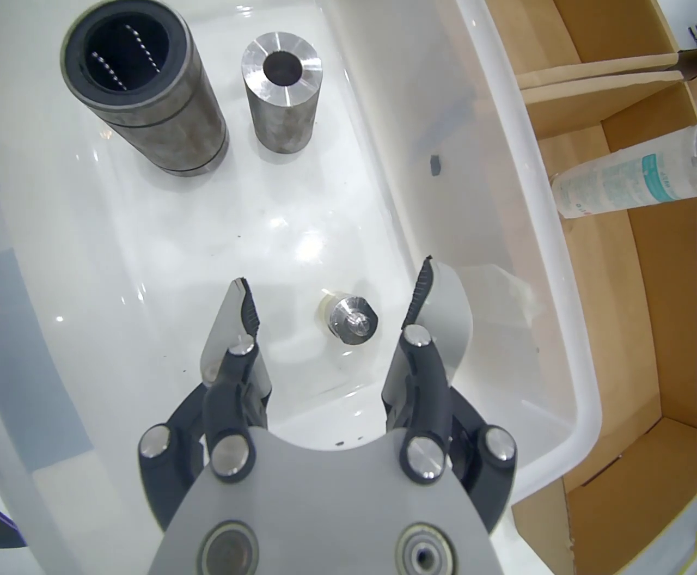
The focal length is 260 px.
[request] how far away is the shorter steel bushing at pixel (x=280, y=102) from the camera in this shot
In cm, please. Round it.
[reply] 12 cm
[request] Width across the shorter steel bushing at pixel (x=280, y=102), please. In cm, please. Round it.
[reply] 3 cm
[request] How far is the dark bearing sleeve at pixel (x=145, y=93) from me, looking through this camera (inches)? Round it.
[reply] 4 in
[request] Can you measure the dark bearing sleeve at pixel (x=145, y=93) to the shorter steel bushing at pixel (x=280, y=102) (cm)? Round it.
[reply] 5 cm
